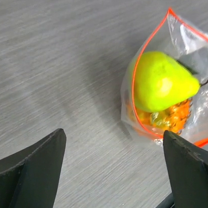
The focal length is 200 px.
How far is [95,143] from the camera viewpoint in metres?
0.344

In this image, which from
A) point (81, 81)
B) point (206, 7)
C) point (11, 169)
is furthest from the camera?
point (206, 7)

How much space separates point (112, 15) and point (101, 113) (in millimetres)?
177

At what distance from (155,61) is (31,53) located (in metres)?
0.188

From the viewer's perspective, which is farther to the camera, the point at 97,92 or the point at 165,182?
the point at 165,182

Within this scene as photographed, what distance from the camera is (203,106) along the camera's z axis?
0.870 ft

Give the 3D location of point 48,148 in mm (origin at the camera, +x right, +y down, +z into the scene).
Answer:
(-31, 25, 114)

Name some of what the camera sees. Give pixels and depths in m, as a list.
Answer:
- pear (162, 80): 0.219 m

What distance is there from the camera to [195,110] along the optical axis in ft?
0.922

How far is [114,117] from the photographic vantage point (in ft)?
1.177

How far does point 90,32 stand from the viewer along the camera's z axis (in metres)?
0.344

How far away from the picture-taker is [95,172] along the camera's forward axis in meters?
0.343

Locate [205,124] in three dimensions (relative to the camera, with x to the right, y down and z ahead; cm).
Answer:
(14.0, 2.8, 26.4)

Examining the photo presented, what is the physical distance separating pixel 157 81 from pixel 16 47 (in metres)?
0.211

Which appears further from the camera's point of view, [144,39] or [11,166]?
[144,39]

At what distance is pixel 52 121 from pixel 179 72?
0.663ft

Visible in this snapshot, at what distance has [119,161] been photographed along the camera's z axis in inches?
14.21

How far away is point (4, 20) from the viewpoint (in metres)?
0.294
